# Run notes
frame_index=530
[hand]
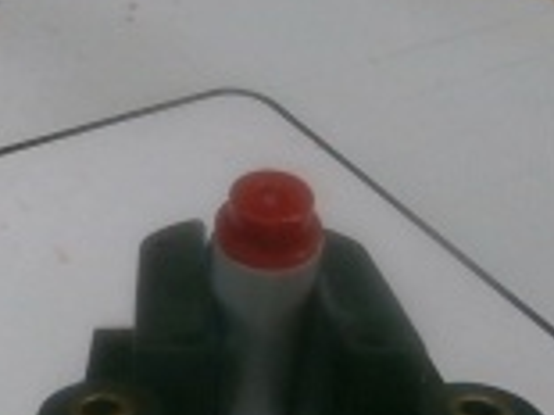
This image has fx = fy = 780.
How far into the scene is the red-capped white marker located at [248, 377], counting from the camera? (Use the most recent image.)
The red-capped white marker located at [248, 377] sits about 9.0 cm away.
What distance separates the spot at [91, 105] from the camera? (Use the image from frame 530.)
It's roughly 29.8 cm from the lens.
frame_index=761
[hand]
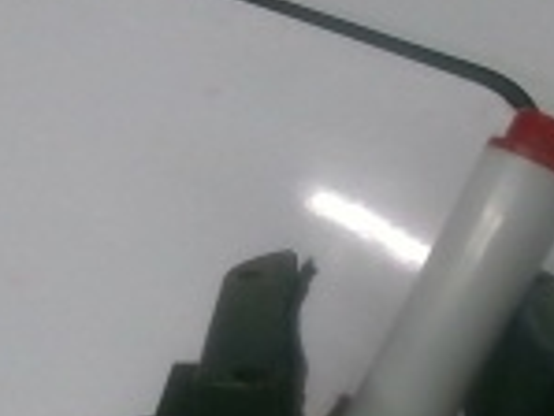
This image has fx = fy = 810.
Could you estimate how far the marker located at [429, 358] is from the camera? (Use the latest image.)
Its depth is about 8.6 cm.
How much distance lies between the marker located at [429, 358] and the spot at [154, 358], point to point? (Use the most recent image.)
Straight line: 6.5 cm.
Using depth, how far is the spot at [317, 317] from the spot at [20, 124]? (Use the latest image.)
It's about 8.6 cm.
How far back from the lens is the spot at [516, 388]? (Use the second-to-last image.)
Maybe 22.6 cm.
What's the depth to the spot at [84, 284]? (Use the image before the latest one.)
Close to 22.2 cm.
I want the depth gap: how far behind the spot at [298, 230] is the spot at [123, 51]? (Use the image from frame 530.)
The spot at [123, 51] sits 25.0 cm further back.
